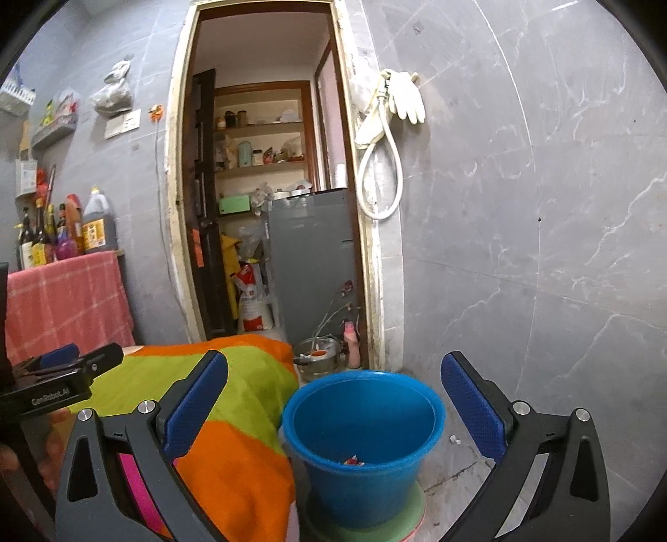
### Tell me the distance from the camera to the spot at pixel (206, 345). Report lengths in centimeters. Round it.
48 cm

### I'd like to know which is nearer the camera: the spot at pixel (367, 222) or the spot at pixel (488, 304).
the spot at pixel (488, 304)

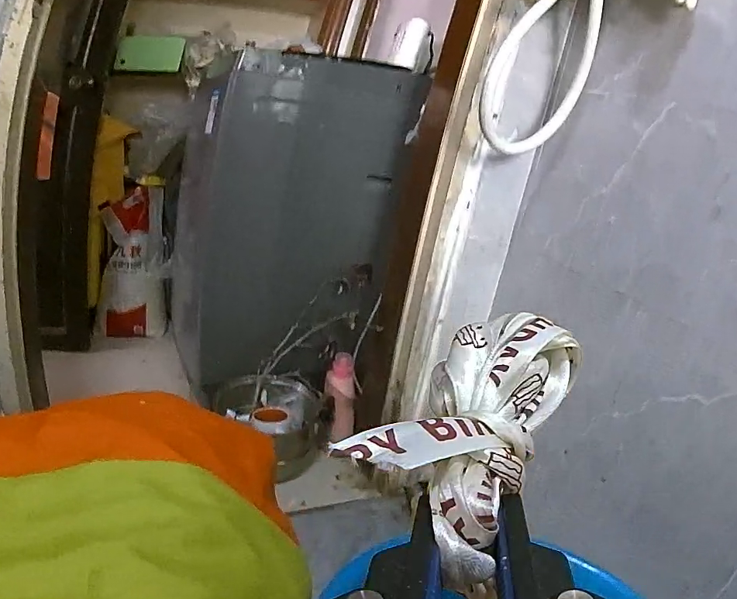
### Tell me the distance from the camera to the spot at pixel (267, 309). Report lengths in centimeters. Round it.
109 cm

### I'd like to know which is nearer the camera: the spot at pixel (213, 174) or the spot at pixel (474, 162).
the spot at pixel (474, 162)

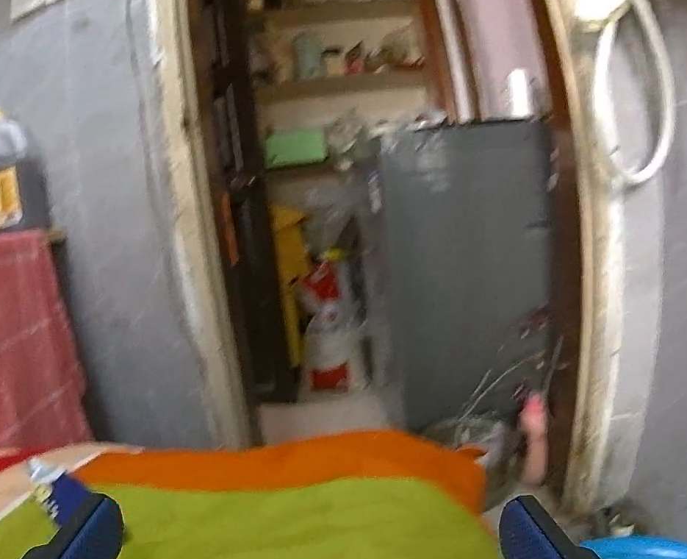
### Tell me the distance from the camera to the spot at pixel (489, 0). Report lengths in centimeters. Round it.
132 cm

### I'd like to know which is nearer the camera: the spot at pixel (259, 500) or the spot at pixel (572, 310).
the spot at pixel (259, 500)

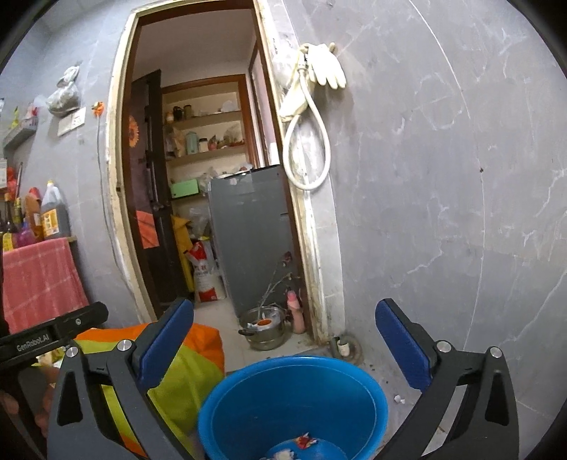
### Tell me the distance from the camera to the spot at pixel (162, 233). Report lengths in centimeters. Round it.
141 cm

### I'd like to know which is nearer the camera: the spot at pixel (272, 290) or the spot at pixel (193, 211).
the spot at pixel (272, 290)

